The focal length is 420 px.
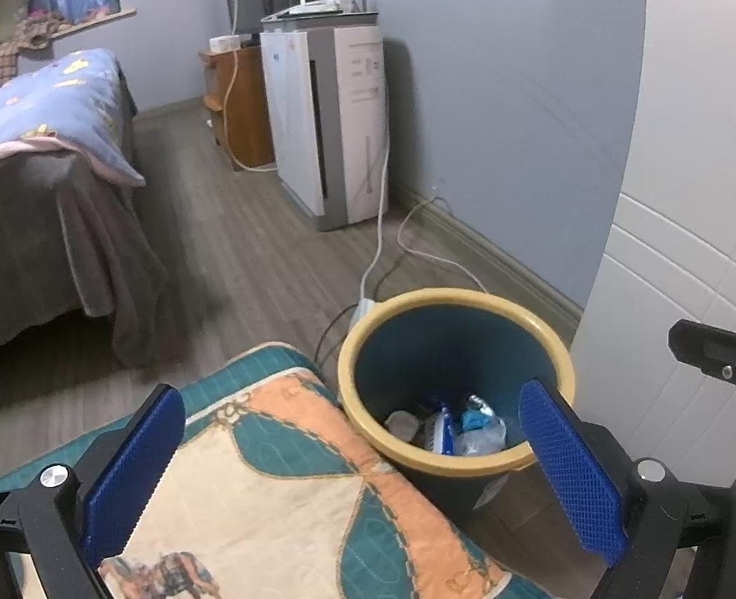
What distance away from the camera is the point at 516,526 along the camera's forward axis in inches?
20.51

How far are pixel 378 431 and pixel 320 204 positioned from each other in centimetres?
85.6

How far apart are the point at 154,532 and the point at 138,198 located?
1.468 metres

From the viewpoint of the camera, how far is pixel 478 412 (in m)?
0.582

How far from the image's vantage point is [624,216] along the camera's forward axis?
44.1cm

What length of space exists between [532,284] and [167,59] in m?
2.960

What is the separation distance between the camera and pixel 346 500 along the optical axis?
347mm

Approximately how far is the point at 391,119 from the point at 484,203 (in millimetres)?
414

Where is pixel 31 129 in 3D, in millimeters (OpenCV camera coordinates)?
(-636, -308, 548)

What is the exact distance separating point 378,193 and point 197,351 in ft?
2.216

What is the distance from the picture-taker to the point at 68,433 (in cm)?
63.6

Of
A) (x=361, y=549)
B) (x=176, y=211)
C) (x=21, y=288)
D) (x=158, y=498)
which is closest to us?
(x=361, y=549)

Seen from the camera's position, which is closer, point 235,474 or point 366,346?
point 235,474

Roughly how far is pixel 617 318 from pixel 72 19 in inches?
145.06

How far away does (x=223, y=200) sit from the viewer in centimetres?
138.7

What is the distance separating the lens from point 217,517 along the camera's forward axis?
33.7 centimetres

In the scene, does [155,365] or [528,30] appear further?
[155,365]

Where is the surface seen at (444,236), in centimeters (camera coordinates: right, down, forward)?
(20.5, -16.6, 109.5)

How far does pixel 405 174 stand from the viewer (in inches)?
46.68

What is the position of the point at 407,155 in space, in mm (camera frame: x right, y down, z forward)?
(115, -408, 1143)

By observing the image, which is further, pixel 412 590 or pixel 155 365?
pixel 155 365

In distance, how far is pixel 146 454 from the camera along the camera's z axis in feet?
0.287

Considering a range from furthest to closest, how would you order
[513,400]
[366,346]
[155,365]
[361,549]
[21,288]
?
[155,365], [21,288], [513,400], [366,346], [361,549]
